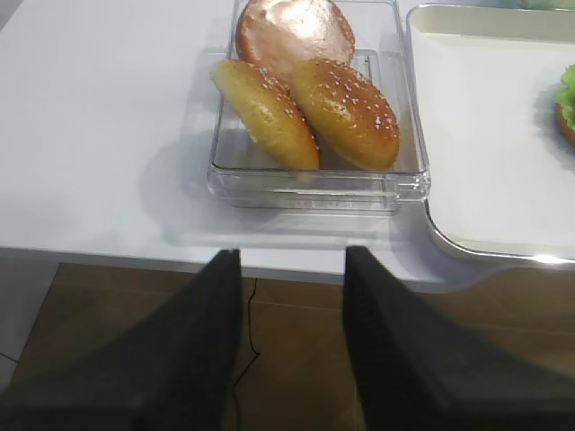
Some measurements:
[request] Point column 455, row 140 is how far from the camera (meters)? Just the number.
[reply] 0.373
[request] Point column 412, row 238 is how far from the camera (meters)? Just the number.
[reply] 0.317
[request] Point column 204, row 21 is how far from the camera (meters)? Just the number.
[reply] 0.466
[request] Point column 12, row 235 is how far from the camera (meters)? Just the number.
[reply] 0.317
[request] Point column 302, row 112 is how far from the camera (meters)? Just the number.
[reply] 0.285
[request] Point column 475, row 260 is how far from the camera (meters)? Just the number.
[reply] 0.286
